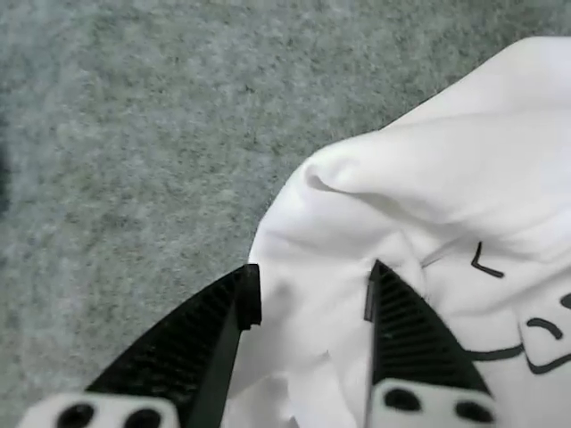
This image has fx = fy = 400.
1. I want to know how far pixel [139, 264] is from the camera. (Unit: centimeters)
13.8 centimeters
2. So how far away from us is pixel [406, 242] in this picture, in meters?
0.125 meters
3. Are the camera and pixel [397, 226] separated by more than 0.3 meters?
No
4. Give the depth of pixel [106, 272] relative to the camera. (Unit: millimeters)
138 millimeters
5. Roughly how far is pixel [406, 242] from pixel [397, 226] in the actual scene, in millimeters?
6 millimeters
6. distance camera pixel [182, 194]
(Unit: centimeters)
13.8 centimeters
